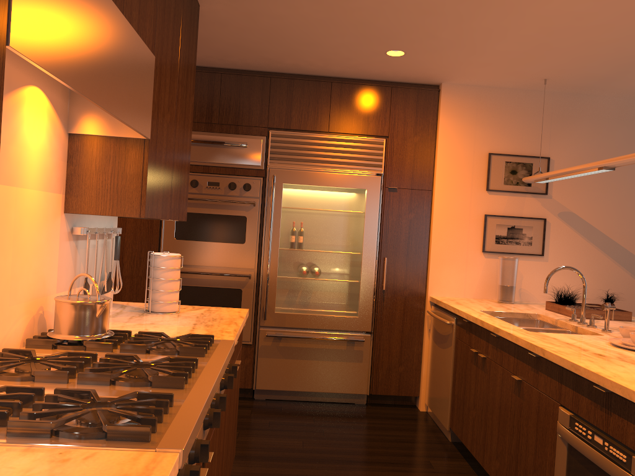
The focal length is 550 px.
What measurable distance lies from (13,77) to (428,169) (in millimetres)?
3238

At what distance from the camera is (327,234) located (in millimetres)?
4319

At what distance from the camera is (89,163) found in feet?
6.91

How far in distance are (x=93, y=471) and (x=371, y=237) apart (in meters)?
3.47

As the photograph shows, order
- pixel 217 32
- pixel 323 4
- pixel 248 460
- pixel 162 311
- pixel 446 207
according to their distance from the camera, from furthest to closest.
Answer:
1. pixel 446 207
2. pixel 217 32
3. pixel 248 460
4. pixel 323 4
5. pixel 162 311

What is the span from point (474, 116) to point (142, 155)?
2.99 metres

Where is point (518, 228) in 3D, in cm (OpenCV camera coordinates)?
(159, -8, 435)

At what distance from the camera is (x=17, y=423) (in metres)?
1.10

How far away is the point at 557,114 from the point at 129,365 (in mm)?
3910

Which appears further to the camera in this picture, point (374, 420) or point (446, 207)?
point (446, 207)

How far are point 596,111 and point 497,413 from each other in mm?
2740

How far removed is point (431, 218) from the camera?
4.38 m

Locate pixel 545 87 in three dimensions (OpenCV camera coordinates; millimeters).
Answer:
(1766, -1165, 4262)

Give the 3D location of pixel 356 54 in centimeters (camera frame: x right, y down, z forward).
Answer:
(26, -126, 376)

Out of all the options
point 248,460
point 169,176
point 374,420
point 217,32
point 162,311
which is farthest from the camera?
point 374,420

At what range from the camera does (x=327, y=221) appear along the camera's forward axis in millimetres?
4317

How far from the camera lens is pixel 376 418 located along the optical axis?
4115 millimetres

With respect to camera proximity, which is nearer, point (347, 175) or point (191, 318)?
point (191, 318)

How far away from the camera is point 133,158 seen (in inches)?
83.3

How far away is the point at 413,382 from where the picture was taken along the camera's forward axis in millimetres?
4374

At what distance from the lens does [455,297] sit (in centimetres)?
432

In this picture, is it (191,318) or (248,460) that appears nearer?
(191,318)

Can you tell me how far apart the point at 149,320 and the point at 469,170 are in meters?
2.85
